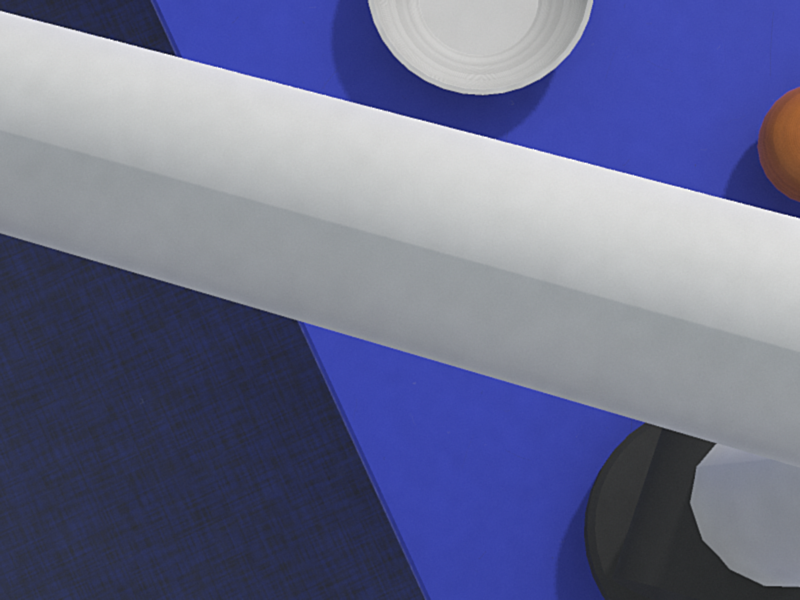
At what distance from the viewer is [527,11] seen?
5.613 ft

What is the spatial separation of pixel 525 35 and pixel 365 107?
66.9 centimetres

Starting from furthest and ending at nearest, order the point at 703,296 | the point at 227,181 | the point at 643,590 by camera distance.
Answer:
the point at 643,590 > the point at 227,181 > the point at 703,296

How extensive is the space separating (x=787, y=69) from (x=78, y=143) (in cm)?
73.8

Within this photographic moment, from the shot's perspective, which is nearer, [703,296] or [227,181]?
[703,296]

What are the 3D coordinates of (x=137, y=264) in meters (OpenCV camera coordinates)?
(-0.094, -0.013, 1.075)

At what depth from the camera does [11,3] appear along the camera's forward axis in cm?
268.5

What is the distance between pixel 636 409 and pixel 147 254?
0.188 meters

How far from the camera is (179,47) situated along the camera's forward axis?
67.34 inches

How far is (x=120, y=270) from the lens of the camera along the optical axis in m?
2.650

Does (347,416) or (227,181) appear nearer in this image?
(227,181)

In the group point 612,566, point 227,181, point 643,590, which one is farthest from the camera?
point 612,566

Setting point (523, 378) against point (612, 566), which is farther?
point (612, 566)

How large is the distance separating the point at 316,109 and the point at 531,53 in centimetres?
66.5

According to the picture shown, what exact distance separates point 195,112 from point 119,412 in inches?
62.98

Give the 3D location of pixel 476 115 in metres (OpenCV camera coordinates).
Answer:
(0.044, -0.105, 1.706)

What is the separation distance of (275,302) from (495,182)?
9.6 centimetres

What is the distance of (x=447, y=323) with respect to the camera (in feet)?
3.320

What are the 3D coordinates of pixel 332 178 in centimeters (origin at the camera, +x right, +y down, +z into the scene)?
(-2.3, -4.2, 102.3)

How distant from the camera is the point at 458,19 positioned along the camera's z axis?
5.610 feet

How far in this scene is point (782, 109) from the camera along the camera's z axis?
165.6cm

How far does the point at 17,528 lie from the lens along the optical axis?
2616mm

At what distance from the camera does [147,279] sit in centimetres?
264.9
